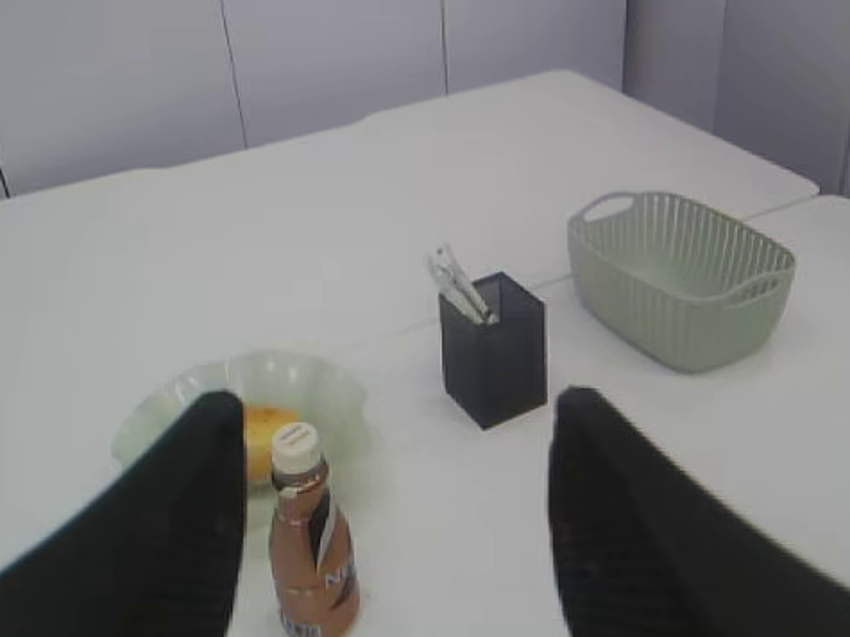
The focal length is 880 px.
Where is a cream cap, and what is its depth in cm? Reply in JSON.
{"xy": [296, 448], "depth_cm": 54.3}
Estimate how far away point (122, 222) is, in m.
1.174
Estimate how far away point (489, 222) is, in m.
1.091
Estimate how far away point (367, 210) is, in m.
1.147
